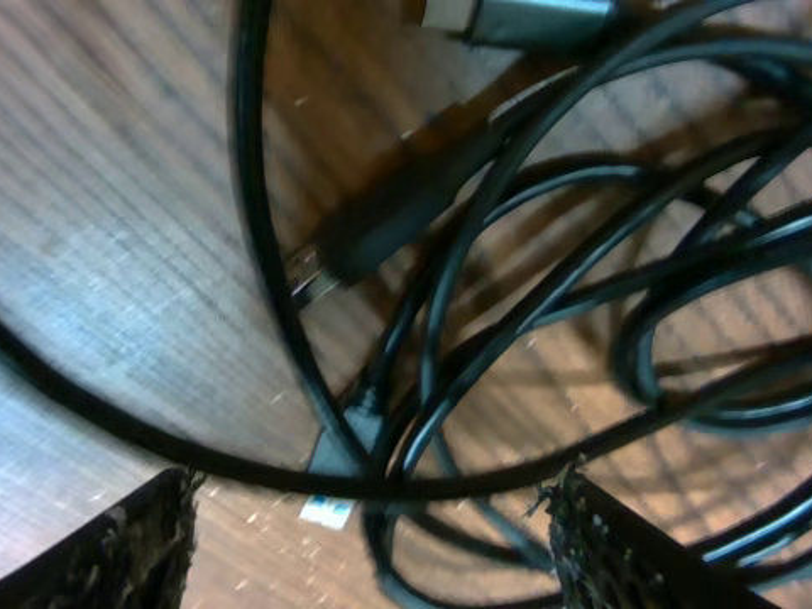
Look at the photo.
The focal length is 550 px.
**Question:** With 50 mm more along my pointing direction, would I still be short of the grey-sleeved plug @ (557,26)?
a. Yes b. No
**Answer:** b.

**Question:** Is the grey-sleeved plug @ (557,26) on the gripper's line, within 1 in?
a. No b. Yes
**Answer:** a.

